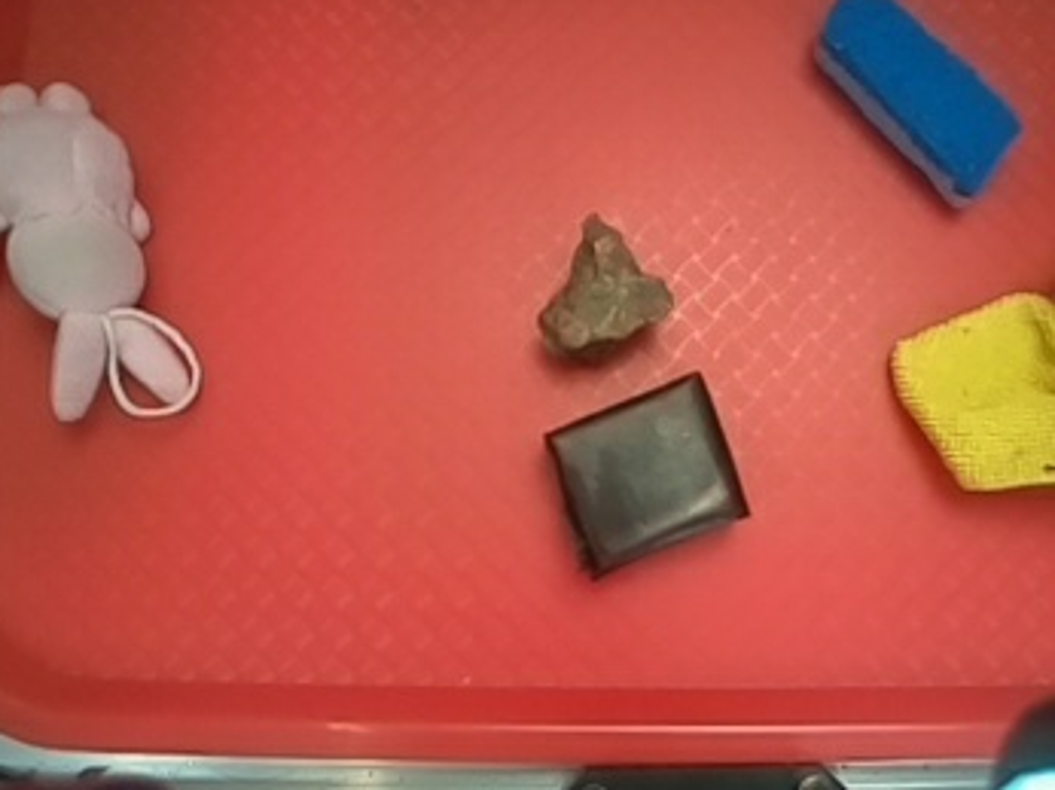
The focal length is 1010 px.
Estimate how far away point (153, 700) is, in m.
0.274
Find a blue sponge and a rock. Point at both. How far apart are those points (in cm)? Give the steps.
Blue sponge: pixel (919, 86), depth ≈ 28.7 cm
Rock: pixel (605, 288), depth ≈ 26.7 cm
Offset in the image plane ≈ 10.9 cm
Depth offset = 28.7 - 26.7 = 2.0 cm
Straight-line distance = √(offset in the image plane² + depth offset²) = √(10.9² + 2.0²) = 11.1 cm
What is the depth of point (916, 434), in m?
0.291
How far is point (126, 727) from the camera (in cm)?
26.8
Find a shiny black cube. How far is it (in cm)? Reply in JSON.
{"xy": [647, 474], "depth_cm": 27.3}
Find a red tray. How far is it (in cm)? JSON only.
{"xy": [455, 584], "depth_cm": 28.5}
